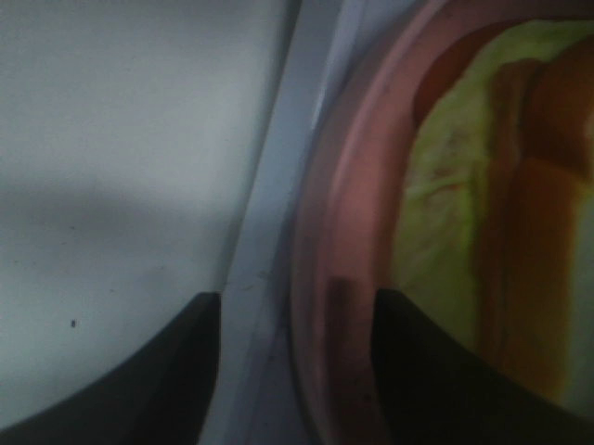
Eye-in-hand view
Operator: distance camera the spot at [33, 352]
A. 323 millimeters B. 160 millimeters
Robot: B.
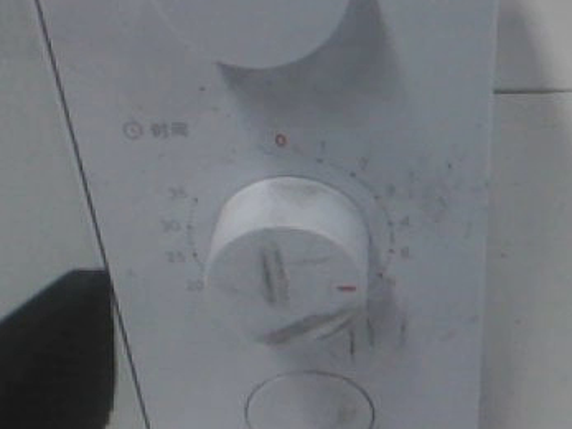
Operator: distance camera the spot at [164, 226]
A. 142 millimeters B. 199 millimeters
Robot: B.
